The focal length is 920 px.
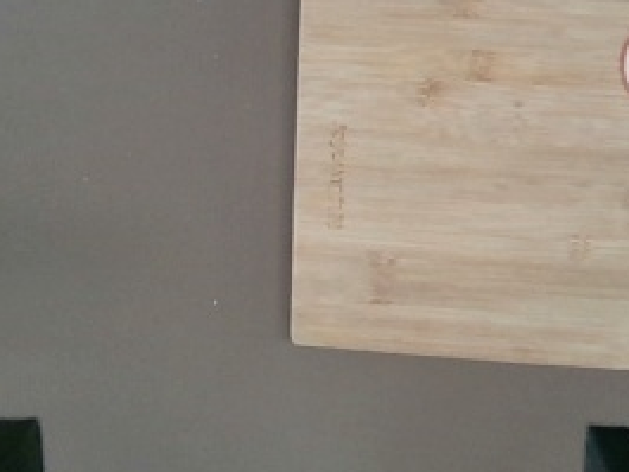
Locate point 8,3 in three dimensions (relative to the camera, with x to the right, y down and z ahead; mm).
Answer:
(-192, -146, 577)

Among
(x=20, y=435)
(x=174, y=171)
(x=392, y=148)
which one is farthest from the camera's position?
(x=174, y=171)

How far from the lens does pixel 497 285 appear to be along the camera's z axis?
58.7 cm

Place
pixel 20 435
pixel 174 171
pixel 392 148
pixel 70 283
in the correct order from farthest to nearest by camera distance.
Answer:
pixel 70 283, pixel 174 171, pixel 392 148, pixel 20 435

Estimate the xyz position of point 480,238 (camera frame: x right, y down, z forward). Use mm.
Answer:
(105, 1, 576)

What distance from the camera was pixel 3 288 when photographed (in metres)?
0.649

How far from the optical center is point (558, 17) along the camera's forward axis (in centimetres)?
52.0

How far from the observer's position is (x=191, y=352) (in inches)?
25.49

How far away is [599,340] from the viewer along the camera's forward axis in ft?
1.940

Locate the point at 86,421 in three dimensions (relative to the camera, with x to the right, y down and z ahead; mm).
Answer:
(-158, 127, 678)

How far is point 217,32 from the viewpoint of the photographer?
565 millimetres

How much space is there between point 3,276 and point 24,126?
4.24 inches

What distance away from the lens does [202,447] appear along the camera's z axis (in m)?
0.673

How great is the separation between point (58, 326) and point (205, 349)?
102 millimetres

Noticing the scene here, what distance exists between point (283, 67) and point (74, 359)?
255mm

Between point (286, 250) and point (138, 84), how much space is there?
143 mm

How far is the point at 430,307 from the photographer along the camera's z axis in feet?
1.961

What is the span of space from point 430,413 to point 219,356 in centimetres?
14.8

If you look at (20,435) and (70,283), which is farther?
(70,283)

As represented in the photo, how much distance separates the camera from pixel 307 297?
0.607 m

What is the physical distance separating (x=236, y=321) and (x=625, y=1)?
0.326 meters

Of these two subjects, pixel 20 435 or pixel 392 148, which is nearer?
pixel 20 435

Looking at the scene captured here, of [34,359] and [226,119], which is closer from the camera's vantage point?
[226,119]
